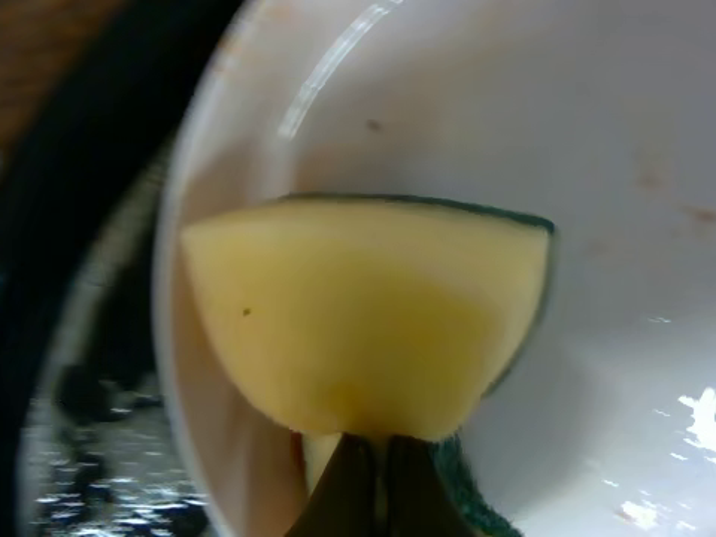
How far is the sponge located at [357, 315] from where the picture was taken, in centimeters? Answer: 8.7 cm
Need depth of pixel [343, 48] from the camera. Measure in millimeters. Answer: 101 mm
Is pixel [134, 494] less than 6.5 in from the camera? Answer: yes
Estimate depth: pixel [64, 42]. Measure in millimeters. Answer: 111 mm
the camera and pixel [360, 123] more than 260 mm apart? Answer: no
